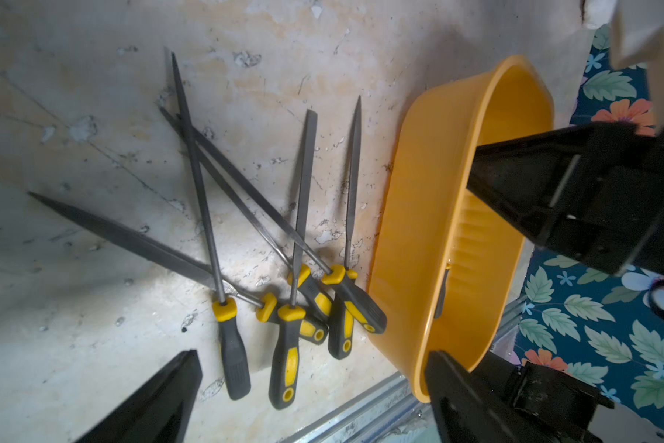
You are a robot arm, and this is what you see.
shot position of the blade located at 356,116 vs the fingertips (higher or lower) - Higher
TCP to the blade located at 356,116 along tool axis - 13 cm
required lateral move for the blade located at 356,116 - Right
